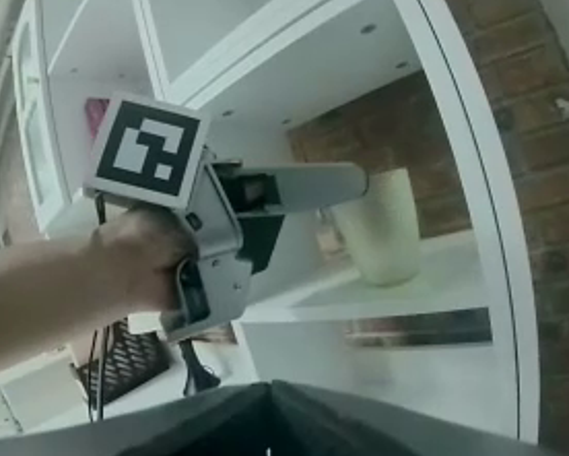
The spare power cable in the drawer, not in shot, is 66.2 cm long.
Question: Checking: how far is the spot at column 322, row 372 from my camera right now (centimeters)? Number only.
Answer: 45.0

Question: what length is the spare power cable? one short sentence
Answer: The spare power cable is 66.2 cm long.

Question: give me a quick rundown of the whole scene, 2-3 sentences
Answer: A bare arm reaches in from the left, holding a grey gripper device with a black-and-white marker on top. Its jaw is up against a pale green cup on a white shelf. There's brick wall behind the shelving and a dark basket-like item lower down on the left.

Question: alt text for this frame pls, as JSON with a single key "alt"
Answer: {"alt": "A hand holding a gripper device with a square black-and-white marker in front of white shelving"}

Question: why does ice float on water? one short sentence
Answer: Ice floats because it is less dense than liquid water.

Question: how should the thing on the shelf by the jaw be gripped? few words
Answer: Gently, around the sides, kept upright

